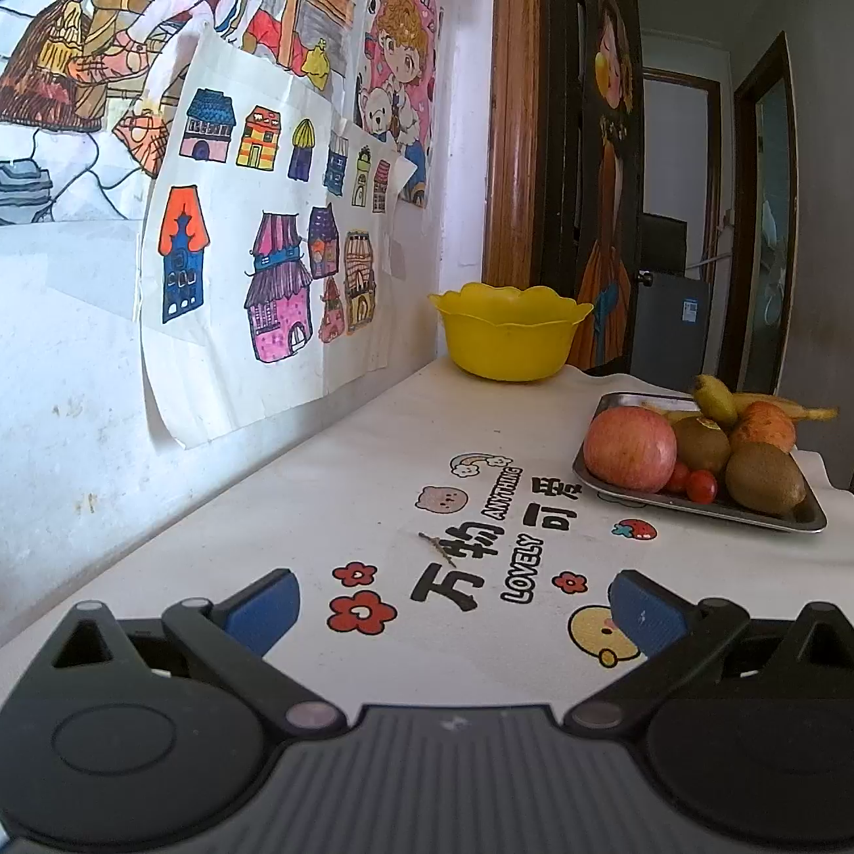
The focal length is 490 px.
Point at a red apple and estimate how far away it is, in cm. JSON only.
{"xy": [629, 448], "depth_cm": 31.4}
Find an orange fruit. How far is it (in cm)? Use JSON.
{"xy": [763, 424], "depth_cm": 35.0}
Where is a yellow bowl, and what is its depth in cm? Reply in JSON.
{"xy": [510, 328], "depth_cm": 56.6}
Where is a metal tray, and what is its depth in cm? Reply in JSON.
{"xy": [779, 519], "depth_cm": 30.5}
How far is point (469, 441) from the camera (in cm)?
42.9
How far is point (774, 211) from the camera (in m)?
1.87
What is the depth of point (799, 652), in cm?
6.3
